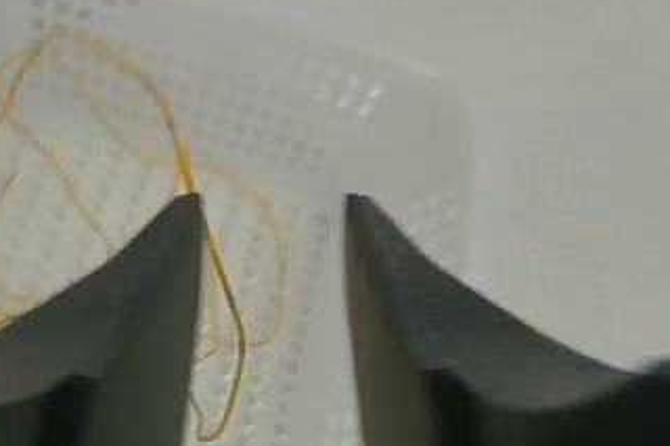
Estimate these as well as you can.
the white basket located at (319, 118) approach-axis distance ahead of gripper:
17cm.
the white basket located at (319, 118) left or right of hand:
Right.
